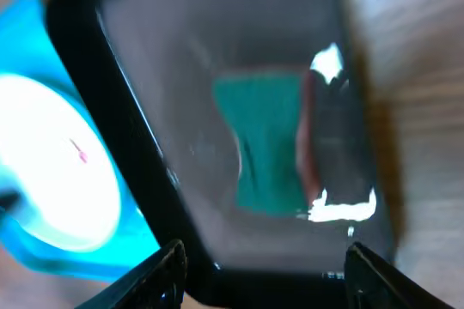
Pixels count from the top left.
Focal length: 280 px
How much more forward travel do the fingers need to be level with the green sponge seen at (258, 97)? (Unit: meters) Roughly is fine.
0.12 meters.
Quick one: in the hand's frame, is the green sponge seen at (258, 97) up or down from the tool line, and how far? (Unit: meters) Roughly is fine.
0.03 meters up.
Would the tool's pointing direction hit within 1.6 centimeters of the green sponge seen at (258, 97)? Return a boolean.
False
